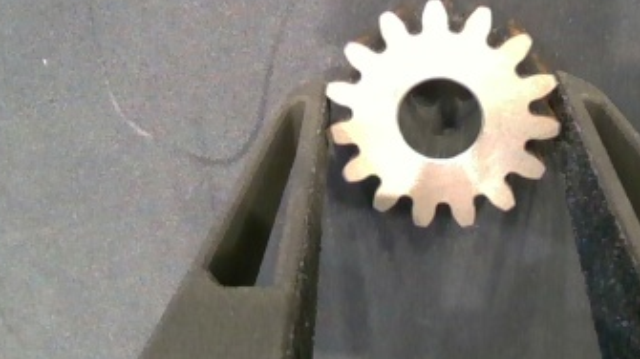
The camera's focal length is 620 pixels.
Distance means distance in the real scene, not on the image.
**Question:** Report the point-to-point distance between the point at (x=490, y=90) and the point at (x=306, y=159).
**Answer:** Approx. 1.5 inches.

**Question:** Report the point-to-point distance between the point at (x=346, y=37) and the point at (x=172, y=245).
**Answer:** Approx. 2.8 inches.

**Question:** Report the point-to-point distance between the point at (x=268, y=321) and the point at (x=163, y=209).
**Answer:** Approx. 3.6 inches.

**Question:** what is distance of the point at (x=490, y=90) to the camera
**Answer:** Approx. 4.4 inches.

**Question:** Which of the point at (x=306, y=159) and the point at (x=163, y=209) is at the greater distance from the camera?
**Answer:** The point at (x=163, y=209).

